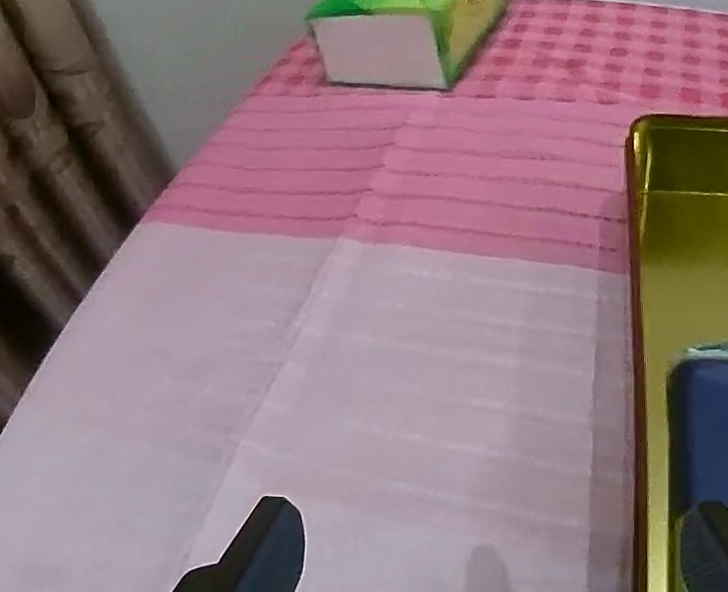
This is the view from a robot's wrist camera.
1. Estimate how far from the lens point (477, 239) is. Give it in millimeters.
286mm
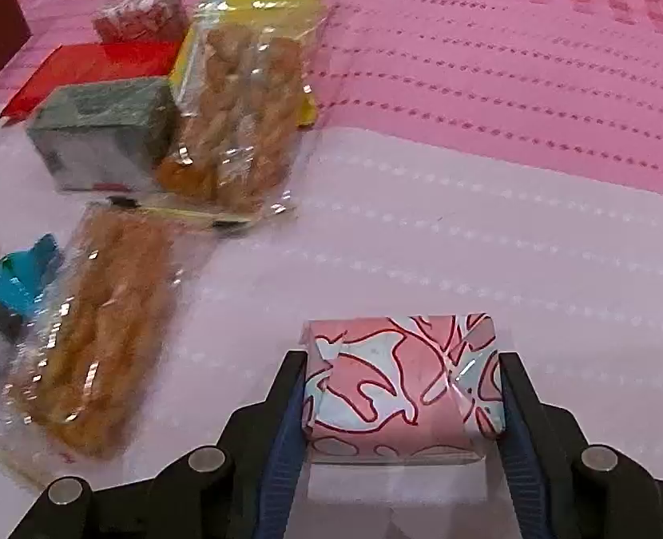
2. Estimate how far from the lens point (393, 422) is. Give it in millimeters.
99mm
